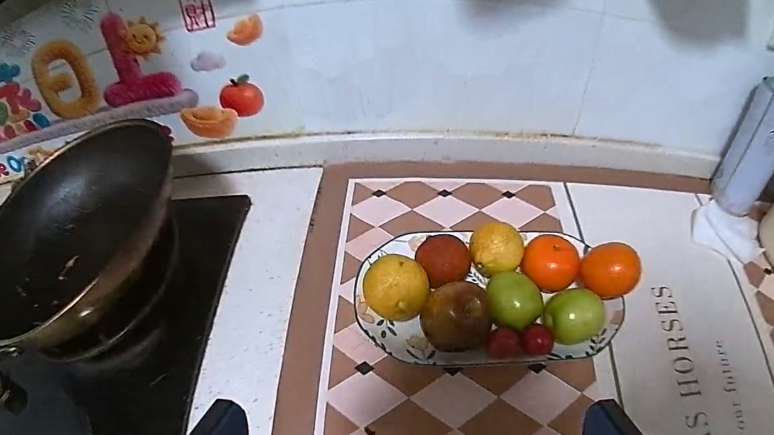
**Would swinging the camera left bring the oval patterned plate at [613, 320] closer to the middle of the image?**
no

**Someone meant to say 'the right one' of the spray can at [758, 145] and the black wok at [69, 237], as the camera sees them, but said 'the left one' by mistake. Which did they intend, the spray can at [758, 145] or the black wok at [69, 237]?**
the spray can

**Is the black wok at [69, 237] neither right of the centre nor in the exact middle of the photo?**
yes

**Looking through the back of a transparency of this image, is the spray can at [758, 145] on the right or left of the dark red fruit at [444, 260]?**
left

